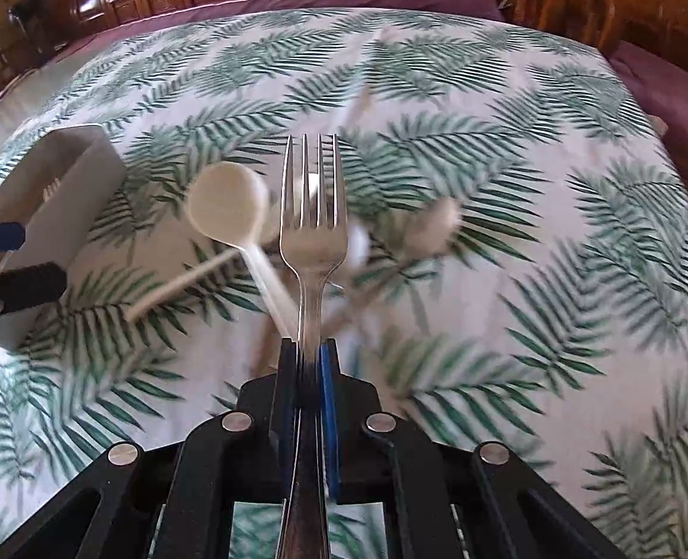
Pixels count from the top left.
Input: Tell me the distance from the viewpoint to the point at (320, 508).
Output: 3.2 inches.
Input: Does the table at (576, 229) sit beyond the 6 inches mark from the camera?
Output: Yes.
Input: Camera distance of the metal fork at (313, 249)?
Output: 5.7 inches.
